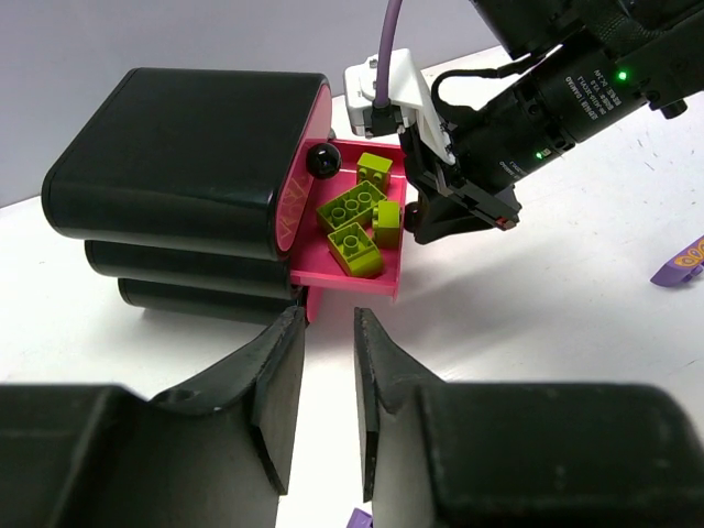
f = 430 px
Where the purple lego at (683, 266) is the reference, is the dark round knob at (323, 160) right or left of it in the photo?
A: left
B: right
A
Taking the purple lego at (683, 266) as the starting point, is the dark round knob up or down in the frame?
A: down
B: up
B
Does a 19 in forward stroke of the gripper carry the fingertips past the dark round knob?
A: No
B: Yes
B
